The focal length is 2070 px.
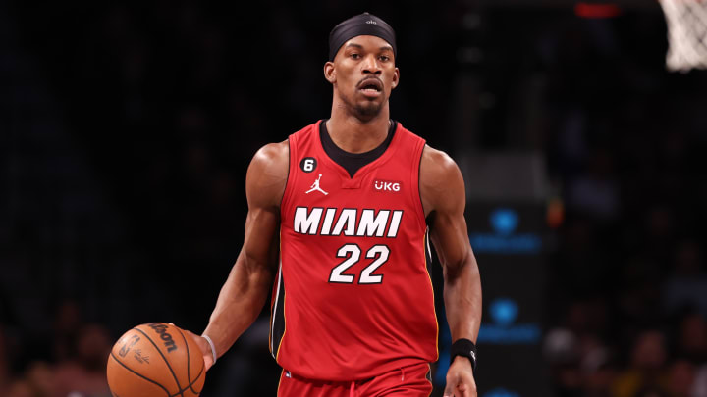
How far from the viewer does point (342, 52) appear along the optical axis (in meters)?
9.19

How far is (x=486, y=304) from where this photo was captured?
17500mm

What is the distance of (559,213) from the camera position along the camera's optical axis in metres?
24.8

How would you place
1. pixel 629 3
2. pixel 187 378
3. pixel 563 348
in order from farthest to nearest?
pixel 563 348, pixel 629 3, pixel 187 378

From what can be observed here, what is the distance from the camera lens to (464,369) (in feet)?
28.9

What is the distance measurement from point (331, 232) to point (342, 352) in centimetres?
52

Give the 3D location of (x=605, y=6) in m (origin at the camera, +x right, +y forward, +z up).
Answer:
(2.09, 17.20, 1.60)

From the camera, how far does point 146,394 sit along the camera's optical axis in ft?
28.4

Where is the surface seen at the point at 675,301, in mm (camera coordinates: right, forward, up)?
(3546, 22844, -1137)

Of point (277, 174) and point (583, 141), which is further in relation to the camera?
point (583, 141)

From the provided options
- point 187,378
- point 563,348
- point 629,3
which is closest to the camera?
point 187,378

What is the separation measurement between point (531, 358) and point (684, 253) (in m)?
5.79

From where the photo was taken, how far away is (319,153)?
365 inches

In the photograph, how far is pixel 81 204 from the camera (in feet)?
72.4

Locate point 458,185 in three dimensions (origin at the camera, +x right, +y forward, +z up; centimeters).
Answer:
(47, 921, 6)

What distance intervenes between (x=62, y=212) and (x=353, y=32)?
12.2 meters

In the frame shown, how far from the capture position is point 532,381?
1739cm

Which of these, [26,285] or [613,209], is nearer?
[26,285]

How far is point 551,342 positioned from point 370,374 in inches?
545

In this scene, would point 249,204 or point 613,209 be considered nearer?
point 249,204

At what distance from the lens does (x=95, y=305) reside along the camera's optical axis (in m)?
20.4

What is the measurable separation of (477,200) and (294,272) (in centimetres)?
841

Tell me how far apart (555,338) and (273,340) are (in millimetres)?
13325
